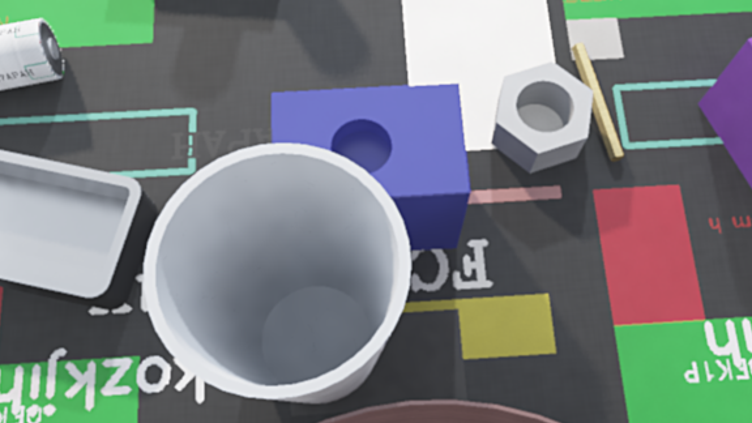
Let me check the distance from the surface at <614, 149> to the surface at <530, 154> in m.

about 0.040 m

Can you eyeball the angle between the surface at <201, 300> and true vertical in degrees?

about 6°

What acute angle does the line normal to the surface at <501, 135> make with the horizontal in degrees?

about 1°

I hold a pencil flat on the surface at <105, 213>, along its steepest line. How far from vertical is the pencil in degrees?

about 90°

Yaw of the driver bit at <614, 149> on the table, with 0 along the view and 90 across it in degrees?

about 9°

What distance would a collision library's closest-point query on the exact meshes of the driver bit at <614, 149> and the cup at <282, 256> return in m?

about 0.124 m

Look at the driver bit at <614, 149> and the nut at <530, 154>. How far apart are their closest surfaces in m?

about 0.005 m

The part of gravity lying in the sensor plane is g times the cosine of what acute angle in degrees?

about 69°

